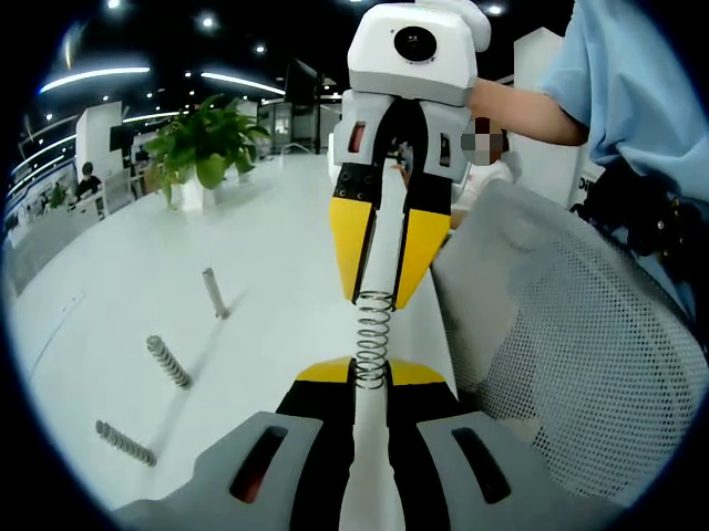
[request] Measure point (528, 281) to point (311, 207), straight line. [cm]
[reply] approx 47.3 cm
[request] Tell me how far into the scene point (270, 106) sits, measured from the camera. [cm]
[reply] About 458.3 cm from the camera.
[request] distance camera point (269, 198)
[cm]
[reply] It's about 60.1 cm away.
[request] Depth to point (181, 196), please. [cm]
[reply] 48.7 cm.
